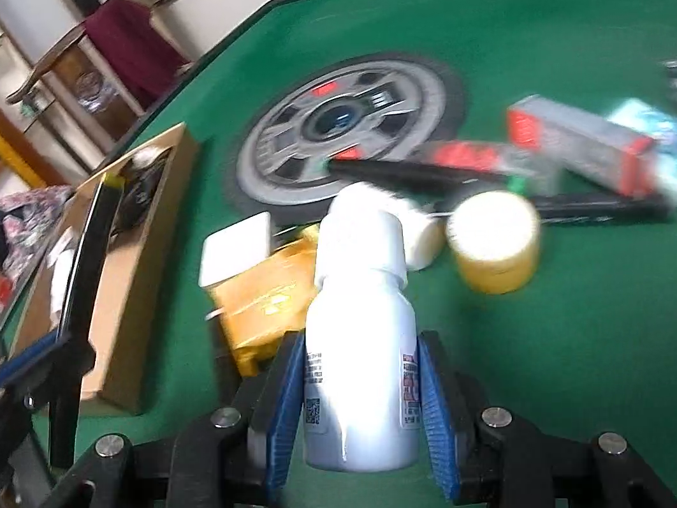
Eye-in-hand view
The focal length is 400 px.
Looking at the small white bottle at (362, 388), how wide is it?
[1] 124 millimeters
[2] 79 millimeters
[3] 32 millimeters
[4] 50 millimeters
3
